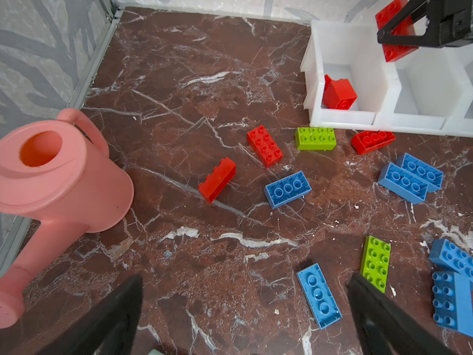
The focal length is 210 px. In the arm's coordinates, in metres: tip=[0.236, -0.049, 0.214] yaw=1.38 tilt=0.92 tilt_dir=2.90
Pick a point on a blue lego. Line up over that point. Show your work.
Blue lego: at (318, 295)
Going straight down, the gripper lands at: (232, 280)
Gap right in the picture: about 0.114 m
Gap up in the picture: about -0.017 m
Picture right, in the arm's axes = (cos(yaw), sin(yaw)) = (cos(1.38), sin(1.38)) = (0.190, 0.982)
Picture up, in the arm's axes = (-sin(yaw), cos(yaw)) = (-0.982, 0.190)
Move = gap right * picture right + gap up * picture up = 0.114 * (0.190, 0.982) + (-0.017) * (-0.982, 0.190) = (0.038, 0.109) m
Target = tip + move = (0.236, -0.049) + (0.038, 0.109) = (0.274, 0.060) m
Length of the move = sqrt(0.038^2 + 0.109^2) = 0.115 m
Lined up to begin with (within 0.02 m)? 0.115 >= 0.02, so no
